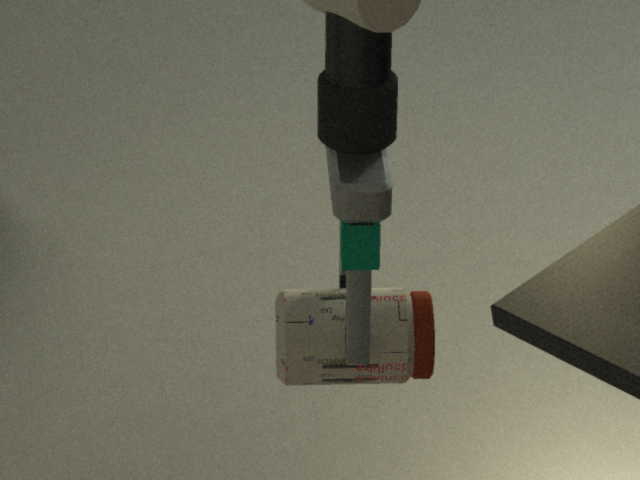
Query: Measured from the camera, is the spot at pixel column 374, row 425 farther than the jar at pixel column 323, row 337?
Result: yes
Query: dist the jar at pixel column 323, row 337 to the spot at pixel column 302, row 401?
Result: 1.68 meters
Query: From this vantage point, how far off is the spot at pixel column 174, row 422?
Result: 2.98 meters
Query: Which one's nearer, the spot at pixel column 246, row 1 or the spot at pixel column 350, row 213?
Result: the spot at pixel column 350, row 213
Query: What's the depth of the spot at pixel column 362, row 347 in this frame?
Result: 1.27 meters
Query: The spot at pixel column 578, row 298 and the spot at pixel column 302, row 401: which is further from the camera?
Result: the spot at pixel column 302, row 401
